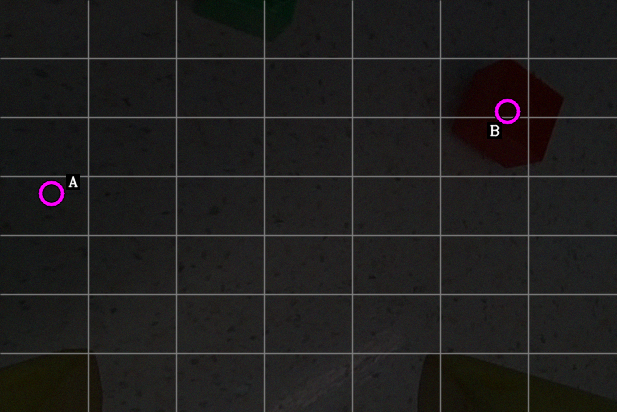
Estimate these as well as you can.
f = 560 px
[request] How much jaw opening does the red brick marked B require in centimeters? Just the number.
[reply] 3.8
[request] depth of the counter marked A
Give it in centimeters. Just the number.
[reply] 18.2
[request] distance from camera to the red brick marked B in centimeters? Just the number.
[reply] 21.7
